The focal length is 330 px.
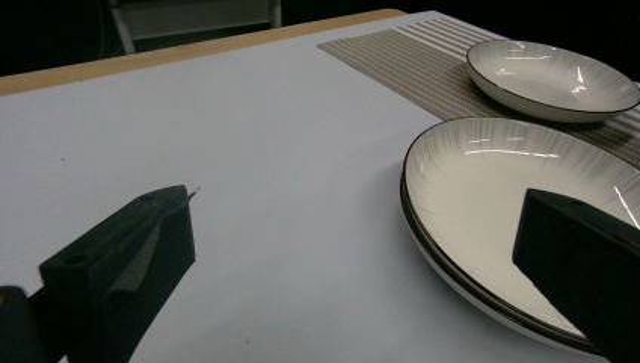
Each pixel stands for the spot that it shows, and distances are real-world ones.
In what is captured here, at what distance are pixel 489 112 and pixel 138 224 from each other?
0.38m

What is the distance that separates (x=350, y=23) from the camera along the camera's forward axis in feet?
1.88

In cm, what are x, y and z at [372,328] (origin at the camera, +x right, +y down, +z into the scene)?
(2.8, 8.0, 17.9)

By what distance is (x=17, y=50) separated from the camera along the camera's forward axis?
121.2 centimetres

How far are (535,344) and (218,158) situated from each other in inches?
9.83

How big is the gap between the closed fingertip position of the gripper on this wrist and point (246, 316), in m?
0.11

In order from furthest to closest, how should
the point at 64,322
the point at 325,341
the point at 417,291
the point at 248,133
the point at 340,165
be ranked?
the point at 248,133 → the point at 340,165 → the point at 417,291 → the point at 325,341 → the point at 64,322

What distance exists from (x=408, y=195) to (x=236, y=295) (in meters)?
0.12

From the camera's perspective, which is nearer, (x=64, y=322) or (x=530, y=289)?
(x=64, y=322)

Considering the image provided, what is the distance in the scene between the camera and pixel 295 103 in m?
0.35

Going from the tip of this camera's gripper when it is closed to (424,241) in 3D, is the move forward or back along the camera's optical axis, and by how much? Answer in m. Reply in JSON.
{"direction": "forward", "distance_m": 0.069}

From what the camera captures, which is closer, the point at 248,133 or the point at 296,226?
the point at 296,226

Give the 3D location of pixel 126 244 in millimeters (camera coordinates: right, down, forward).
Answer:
(-37, 12, 61)

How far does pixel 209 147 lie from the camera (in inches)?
11.14

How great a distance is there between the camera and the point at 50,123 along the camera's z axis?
29.4 cm

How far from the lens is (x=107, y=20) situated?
1.35 meters

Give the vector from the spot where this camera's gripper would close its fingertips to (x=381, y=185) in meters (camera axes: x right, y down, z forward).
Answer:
(0.039, -0.005, 0.151)

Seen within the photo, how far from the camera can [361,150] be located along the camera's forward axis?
295mm

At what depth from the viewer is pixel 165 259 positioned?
7.3cm

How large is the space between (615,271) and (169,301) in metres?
0.19

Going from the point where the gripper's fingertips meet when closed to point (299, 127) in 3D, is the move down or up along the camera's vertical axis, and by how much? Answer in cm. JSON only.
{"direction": "up", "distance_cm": 5.9}

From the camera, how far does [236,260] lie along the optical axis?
20.4 centimetres

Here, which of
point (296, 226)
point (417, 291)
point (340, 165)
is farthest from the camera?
point (340, 165)

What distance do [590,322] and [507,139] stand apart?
0.23 metres

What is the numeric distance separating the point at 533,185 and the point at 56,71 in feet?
1.69

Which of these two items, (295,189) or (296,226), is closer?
(296,226)

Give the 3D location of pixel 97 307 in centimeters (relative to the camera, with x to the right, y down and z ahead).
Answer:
(-3.8, 2.1, 5.5)
